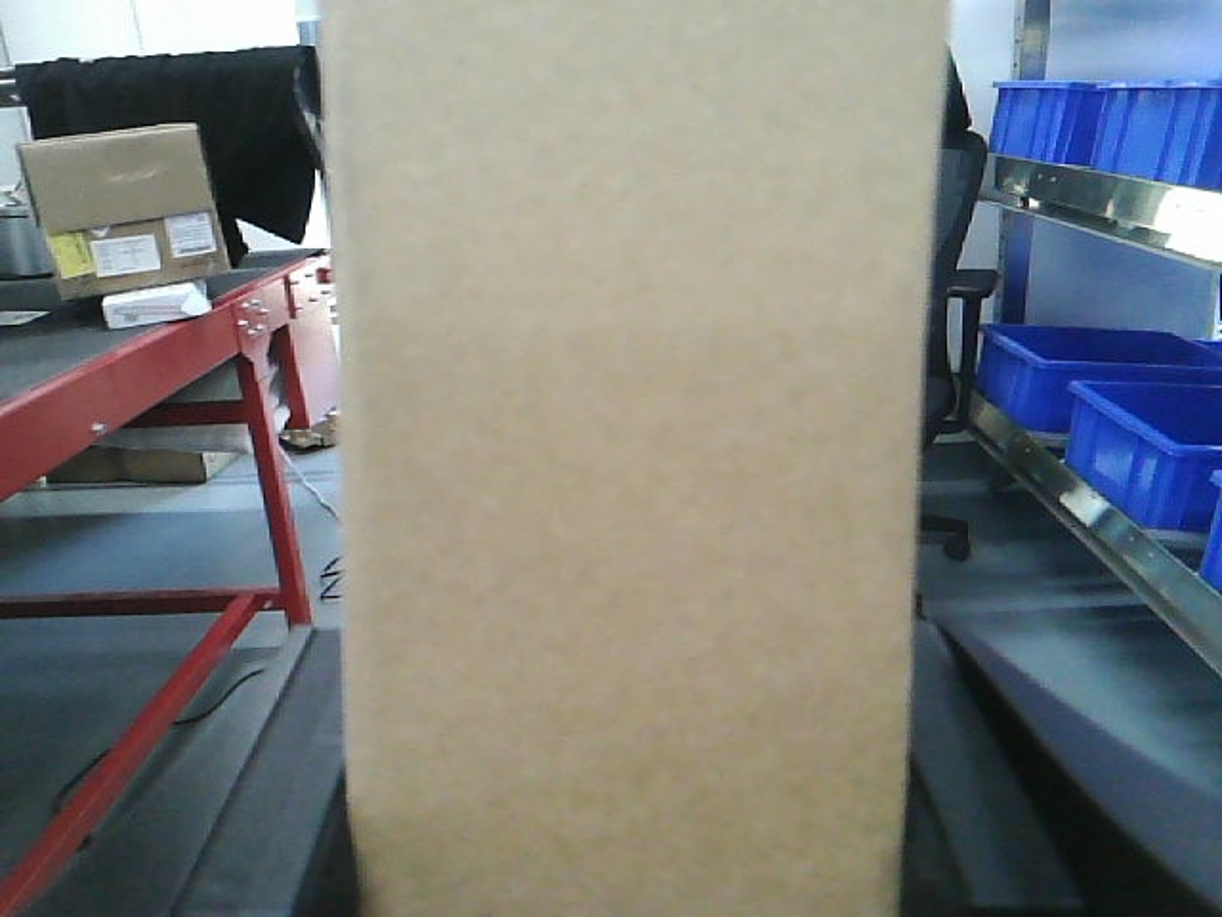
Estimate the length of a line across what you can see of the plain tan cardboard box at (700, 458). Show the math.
True size ≈ 4.6 cm
Edges: (344, 458), (919, 458)
Apparent size = 919 − 344 = 575 px
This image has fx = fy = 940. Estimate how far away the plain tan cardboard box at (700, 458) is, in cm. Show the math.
Distance = focal length × true size / apparent size = 940 × 4.6 / 575 = 7.5 cm
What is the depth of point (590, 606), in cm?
7.7
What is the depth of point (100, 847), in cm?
7.4
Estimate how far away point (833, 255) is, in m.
0.074
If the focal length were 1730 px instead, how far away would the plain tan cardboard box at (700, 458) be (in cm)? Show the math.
Distance = focal length × true size / apparent size = 1730 × 4.6 / 575 = 13.8 cm
